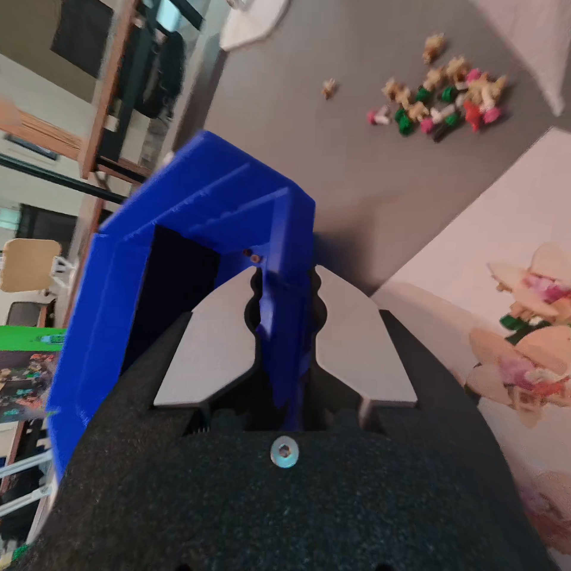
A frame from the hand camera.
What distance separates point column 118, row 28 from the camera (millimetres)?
1103 mm.
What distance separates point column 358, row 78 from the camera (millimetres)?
188 mm.
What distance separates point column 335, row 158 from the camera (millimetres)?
191 mm.
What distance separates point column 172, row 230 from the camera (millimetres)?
233 mm.
